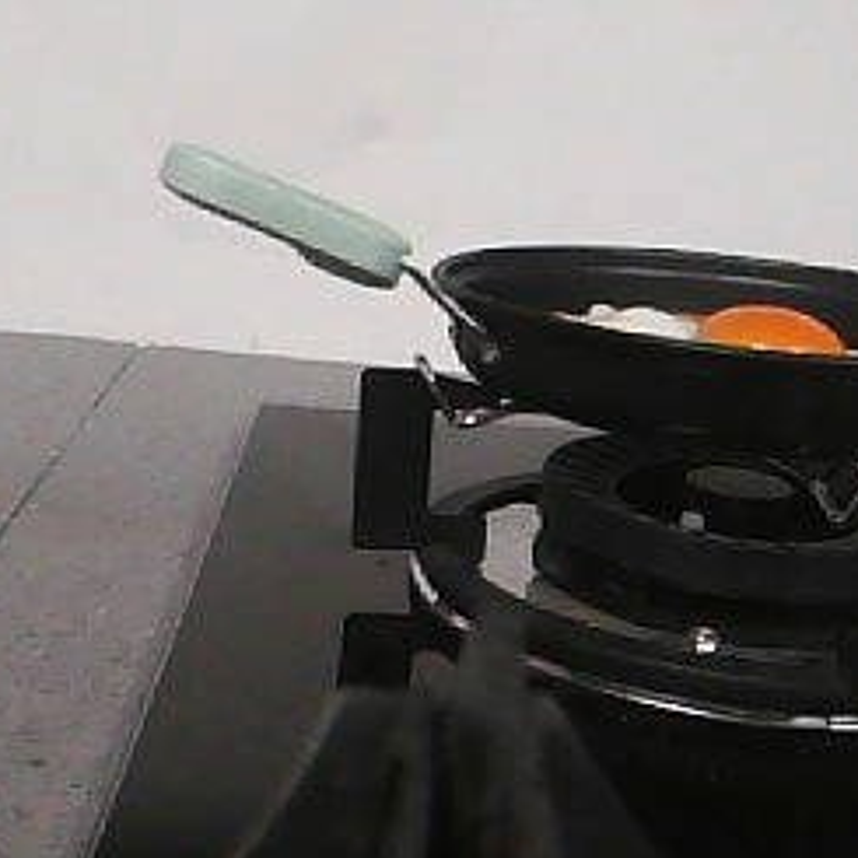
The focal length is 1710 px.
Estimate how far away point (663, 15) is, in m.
0.706
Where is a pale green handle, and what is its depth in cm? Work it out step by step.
Location: (285, 215)
Endpoints: (165, 153), (403, 272)
Size in the image = √((403 - 165)² + (272 - 153)²) = 266 px
Actual size ≈ 6.4 cm
Distance = focal length · actual size / size in the image = 1710 · 6.4 / 266 = 41.1 cm
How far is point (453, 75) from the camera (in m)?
0.711
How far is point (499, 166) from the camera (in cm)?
72.3
